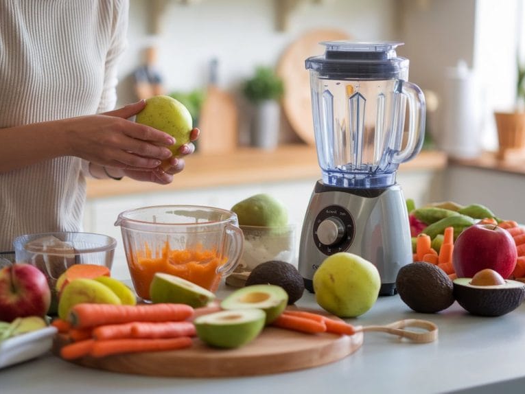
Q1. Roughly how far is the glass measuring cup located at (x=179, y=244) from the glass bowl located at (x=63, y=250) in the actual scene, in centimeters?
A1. 17.1 centimeters

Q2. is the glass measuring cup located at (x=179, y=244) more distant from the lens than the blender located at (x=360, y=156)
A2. no

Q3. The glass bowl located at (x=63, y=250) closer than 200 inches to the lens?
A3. yes

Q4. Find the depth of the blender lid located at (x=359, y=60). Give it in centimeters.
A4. 205.6 centimeters

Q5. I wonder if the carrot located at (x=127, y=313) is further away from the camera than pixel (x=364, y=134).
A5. no

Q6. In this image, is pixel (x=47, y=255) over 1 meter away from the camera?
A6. yes

